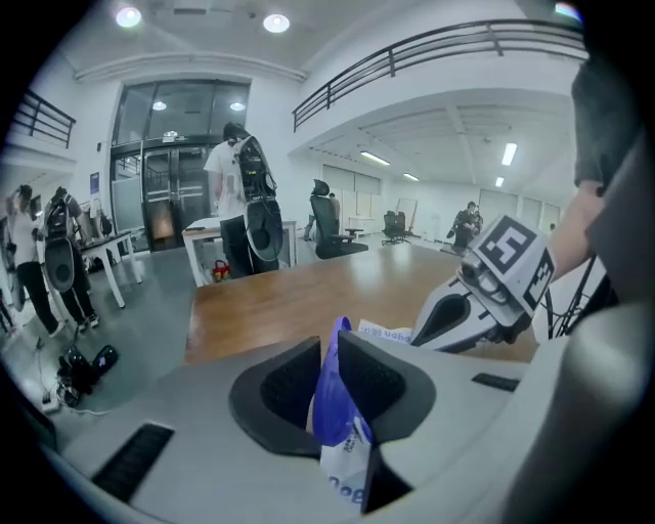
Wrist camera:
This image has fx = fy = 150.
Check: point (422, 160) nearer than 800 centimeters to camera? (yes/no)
Yes
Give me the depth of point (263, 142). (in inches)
Approximately 127.5 inches.
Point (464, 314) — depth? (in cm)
Around 13.8 centimeters.
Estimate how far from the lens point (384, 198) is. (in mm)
About 6481 millimeters from the camera.
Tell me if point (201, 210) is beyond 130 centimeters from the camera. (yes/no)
Yes
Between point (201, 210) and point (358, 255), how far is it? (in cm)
425.8 centimeters or so.
